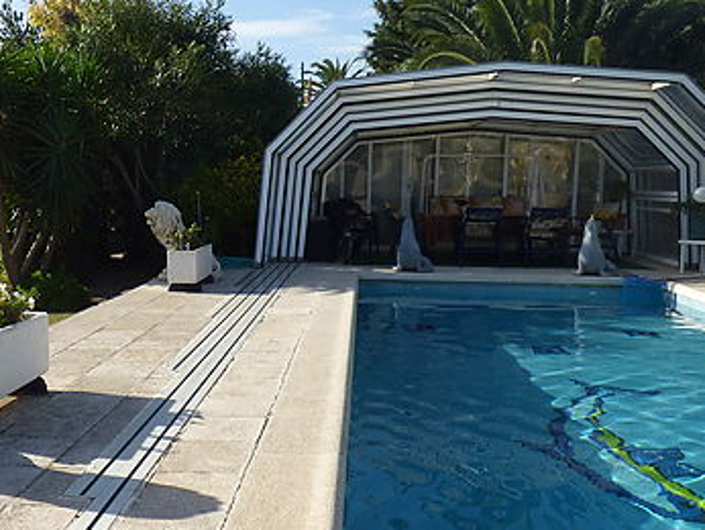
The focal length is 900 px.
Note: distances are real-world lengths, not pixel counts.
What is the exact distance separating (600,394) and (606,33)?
54.9ft

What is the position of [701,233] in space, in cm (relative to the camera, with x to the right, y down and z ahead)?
(561, -49, 1582)

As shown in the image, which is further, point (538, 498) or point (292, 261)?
point (292, 261)

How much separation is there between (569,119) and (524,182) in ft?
10.3

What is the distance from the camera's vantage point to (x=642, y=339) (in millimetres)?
11620

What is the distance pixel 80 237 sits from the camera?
15340 millimetres

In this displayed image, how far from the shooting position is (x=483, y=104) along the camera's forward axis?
52.1 ft

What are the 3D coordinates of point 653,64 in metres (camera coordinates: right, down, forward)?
(7.44, -5.04, 24.45)

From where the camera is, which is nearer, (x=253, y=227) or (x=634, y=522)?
(x=634, y=522)

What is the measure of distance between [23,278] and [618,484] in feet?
30.0

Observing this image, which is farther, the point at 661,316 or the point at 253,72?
the point at 253,72

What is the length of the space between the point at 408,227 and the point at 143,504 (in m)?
11.8

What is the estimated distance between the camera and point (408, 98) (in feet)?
52.9

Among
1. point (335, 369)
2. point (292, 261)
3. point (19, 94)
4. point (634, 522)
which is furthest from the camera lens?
point (292, 261)

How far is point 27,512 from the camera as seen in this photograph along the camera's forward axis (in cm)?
414

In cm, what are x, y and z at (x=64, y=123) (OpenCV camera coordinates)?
(-402, -199, 1220)

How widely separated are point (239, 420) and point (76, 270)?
9.95 meters

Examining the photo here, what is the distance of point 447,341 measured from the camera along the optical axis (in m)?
11.5

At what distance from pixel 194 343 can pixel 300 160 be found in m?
8.24

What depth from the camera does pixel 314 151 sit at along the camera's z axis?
16576mm

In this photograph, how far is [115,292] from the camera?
14.2 metres

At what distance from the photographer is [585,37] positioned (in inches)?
934

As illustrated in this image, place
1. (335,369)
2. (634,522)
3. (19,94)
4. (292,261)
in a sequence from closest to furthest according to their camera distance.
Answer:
(634,522) → (335,369) → (19,94) → (292,261)
